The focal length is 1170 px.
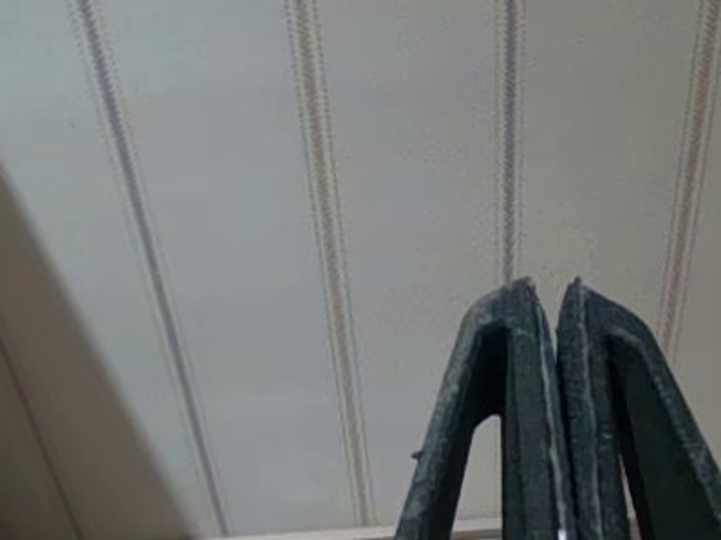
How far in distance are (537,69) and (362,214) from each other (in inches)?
5.88

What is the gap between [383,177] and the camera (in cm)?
71.2

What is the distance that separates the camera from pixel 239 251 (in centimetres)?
76.4

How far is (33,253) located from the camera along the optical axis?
77.6cm

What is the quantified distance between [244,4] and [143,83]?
82 millimetres

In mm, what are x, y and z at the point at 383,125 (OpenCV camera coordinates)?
(15, -83, 687)

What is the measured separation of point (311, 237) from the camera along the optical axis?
75.2 centimetres

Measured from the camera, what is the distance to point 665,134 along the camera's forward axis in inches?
26.43

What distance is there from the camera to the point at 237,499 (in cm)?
95.6

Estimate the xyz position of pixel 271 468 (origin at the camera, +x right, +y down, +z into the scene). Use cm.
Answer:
(-7.0, 16.0, 92.5)

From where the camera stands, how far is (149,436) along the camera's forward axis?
905 mm

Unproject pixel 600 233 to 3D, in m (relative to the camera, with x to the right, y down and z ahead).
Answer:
(0.152, -0.022, 0.728)

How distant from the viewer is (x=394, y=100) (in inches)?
26.55

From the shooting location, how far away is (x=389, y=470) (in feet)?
2.971
